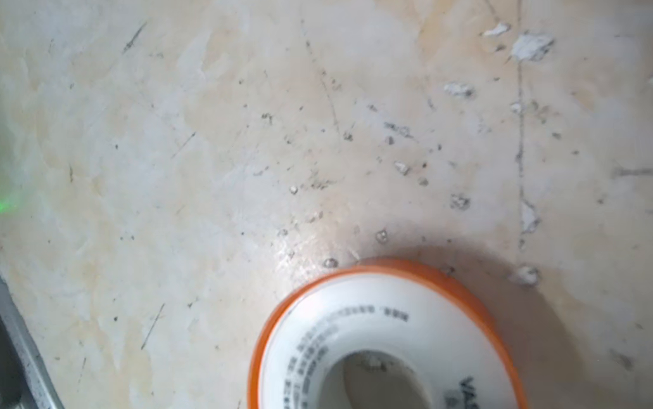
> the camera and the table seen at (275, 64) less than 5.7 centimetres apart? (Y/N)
N
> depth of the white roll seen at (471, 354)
Roughly 10.0 centimetres
